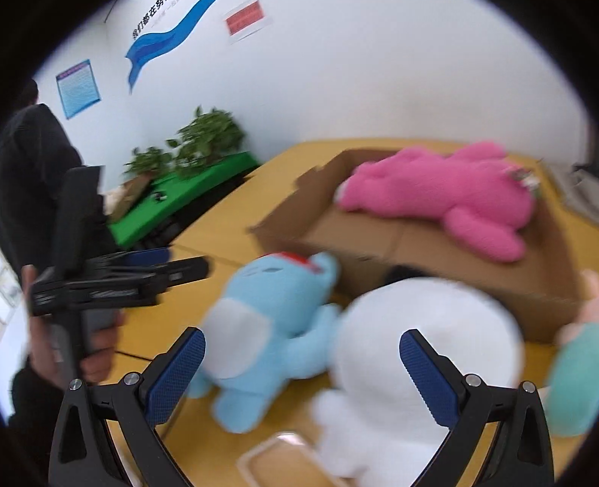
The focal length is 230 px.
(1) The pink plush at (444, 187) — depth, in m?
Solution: 0.297m.
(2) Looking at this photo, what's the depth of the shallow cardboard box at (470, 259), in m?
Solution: 0.271m.
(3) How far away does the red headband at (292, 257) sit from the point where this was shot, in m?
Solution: 0.261m.
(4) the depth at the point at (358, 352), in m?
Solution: 0.152m.
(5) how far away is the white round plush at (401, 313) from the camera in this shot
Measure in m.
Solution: 0.151m.
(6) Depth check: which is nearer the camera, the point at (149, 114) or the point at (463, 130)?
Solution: The point at (463, 130).
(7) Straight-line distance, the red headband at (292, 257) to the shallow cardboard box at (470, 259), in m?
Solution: 0.255m.
